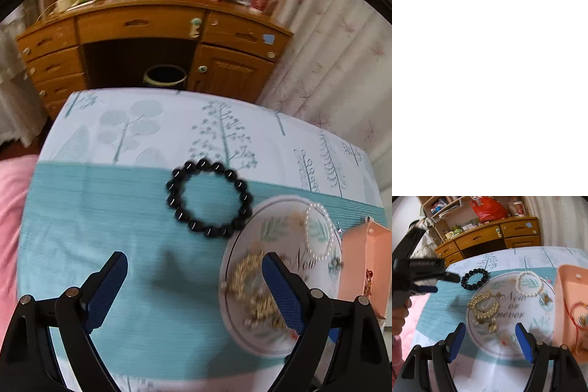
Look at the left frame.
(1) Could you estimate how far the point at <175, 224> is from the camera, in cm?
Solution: 18.2 cm.
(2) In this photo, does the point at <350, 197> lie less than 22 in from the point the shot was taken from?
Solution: Yep.
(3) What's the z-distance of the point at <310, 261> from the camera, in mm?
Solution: 194 mm.
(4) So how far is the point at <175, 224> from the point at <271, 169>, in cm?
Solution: 14.4 cm.
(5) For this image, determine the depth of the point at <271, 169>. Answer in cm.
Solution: 22.9 cm.
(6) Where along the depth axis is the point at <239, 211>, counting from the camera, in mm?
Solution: 191 mm.
